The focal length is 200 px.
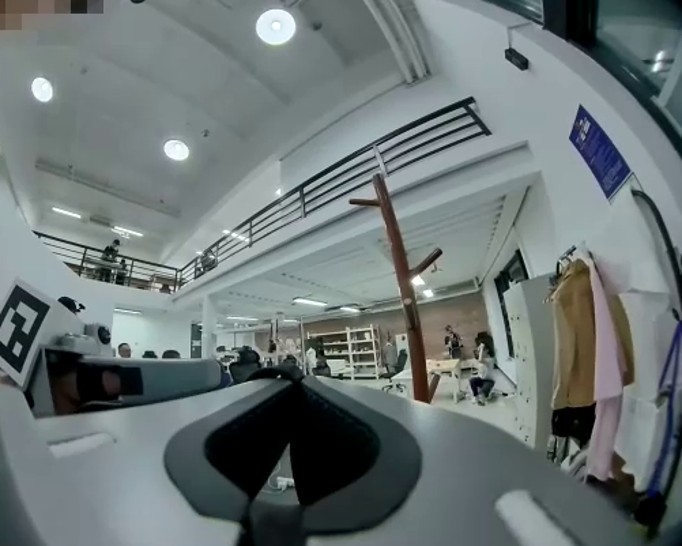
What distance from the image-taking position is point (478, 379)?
3.37 meters

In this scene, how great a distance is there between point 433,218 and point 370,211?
0.68 m

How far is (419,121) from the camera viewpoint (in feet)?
7.71

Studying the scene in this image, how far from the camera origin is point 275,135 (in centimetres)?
364.2

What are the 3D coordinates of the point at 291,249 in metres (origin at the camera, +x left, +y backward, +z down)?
(0.686, -2.827, -0.331)

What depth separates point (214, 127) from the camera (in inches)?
128.19

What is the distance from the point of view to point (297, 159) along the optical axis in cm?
359.4

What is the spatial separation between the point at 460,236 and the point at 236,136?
4812mm

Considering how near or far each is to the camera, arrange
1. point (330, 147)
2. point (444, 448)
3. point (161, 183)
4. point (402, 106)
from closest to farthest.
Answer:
point (444, 448), point (402, 106), point (330, 147), point (161, 183)

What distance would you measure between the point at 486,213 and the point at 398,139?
1.57 m

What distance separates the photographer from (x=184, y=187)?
4196 mm

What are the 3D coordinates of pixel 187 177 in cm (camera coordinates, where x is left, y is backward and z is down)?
(375.7, -399.3, -245.6)

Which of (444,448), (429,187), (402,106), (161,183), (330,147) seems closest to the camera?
(444,448)

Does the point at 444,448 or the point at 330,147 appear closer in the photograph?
the point at 444,448

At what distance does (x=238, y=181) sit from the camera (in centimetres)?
393.5

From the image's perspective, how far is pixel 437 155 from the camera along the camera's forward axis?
195.3 cm

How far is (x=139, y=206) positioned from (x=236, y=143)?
3.36 metres

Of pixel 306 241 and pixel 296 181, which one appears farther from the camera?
pixel 296 181

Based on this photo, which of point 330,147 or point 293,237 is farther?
point 330,147

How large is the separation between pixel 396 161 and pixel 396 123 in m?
0.71

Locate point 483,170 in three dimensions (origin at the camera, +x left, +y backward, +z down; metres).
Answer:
(-1.415, -1.743, -0.973)

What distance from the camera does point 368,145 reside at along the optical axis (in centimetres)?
270.4

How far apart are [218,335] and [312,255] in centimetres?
269.6
